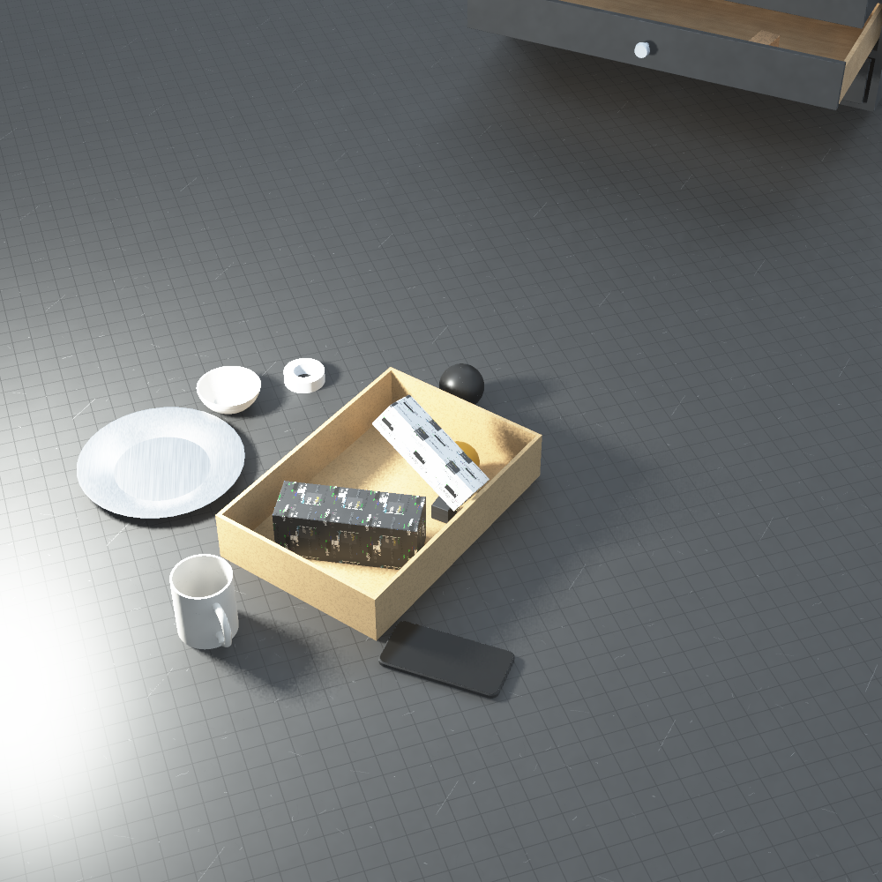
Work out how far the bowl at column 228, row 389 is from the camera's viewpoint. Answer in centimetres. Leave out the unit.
241
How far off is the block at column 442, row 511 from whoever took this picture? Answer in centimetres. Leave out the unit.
219
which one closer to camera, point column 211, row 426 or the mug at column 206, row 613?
mug at column 206, row 613
